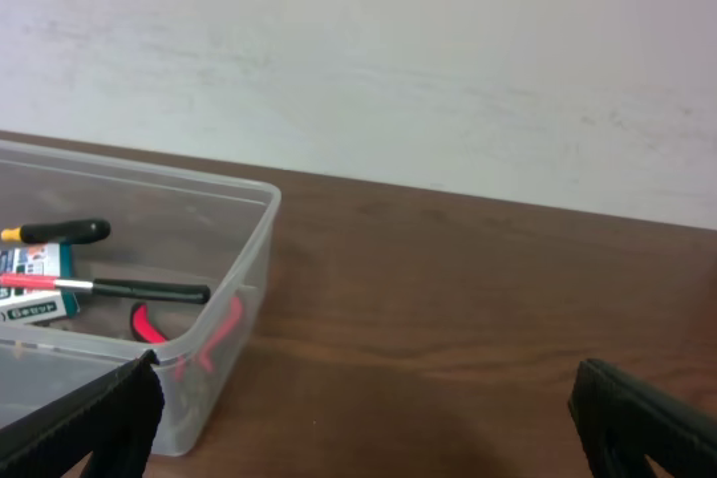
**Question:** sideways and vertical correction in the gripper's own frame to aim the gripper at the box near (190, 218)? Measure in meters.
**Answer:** Shift 0.14 m left and 0.06 m down.

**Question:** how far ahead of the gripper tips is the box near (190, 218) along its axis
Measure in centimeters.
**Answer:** 26 cm from the fingertips.

